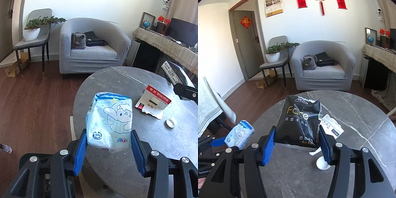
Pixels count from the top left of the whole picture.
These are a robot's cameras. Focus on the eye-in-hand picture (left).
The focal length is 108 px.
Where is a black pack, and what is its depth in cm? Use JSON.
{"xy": [174, 74], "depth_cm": 14.9}
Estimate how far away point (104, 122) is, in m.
0.122
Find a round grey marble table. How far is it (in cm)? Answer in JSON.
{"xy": [179, 146], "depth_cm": 19.9}
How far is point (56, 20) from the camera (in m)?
0.851
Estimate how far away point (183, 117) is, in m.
0.276
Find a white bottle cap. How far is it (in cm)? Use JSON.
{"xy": [171, 122], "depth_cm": 24.5}
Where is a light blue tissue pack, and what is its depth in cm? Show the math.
Position in the image: (109, 121)
Edge pixels: (85, 121), (131, 123)
Span in the image = √((131 - 85)² + (123 - 121)²) = 46 px
Real span ≈ 5.4 cm
Distance = focal length × real span / span in the image = 108 × 5.4 / 46 = 12.7 cm
